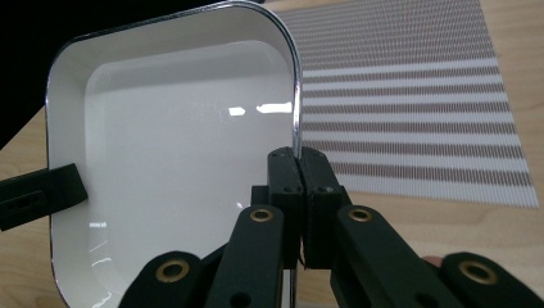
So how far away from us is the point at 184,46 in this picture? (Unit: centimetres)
15.2 centimetres
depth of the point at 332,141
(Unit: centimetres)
25.0 centimetres
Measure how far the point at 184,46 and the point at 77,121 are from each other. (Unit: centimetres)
8.1 centimetres
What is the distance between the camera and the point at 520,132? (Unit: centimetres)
20.6 centimetres
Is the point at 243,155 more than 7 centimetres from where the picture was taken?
yes
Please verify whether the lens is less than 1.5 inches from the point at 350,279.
no
